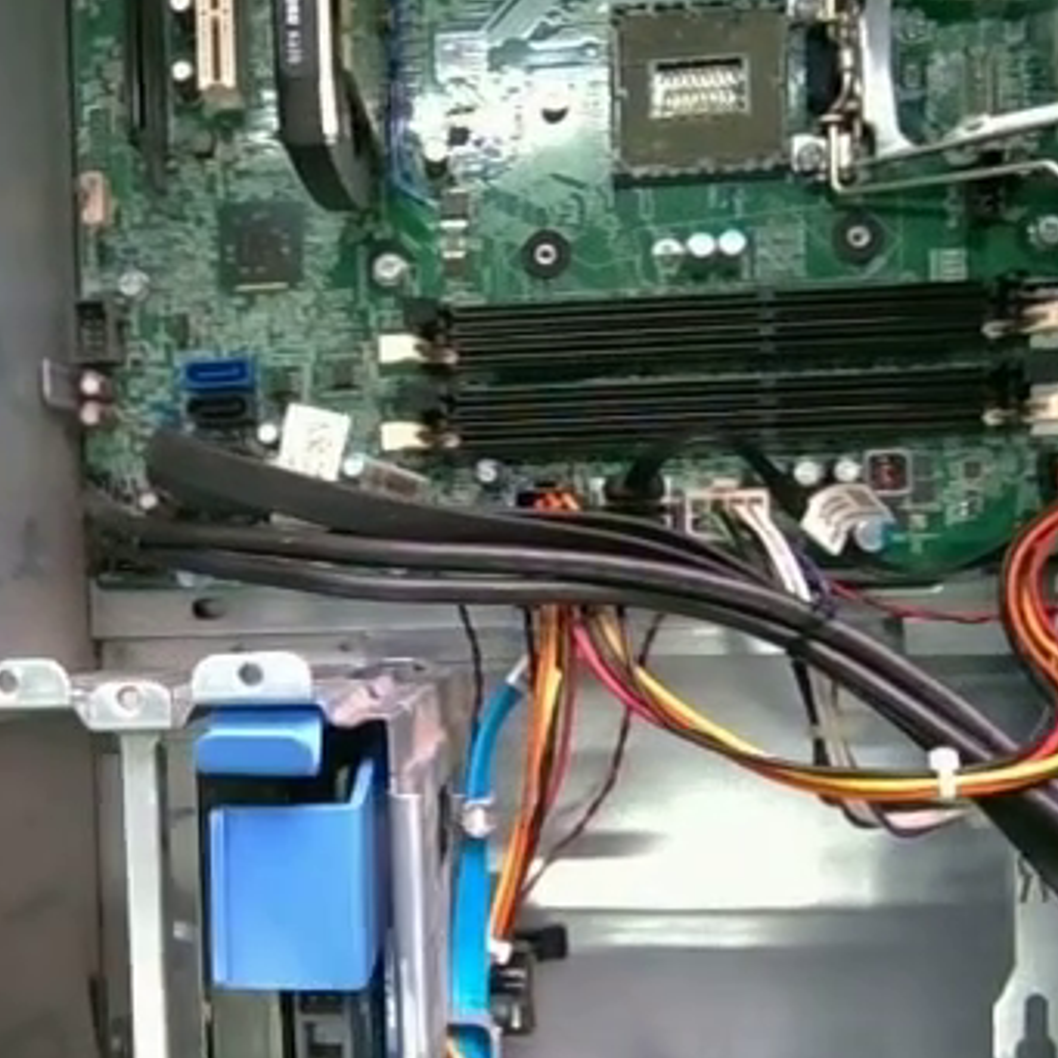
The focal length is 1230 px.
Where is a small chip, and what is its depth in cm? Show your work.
Position in the image: (262, 234)
Edges: (260, 203), (260, 290)
Size in pixels = 290 − 203 = 87 px
True size ≈ 2.2 cm
Depth = focal length × true size / size in pixels = 1230 × 2.2 / 87 = 31.1 cm
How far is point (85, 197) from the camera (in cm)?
31.5
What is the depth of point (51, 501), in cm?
30.4
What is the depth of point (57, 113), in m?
0.31
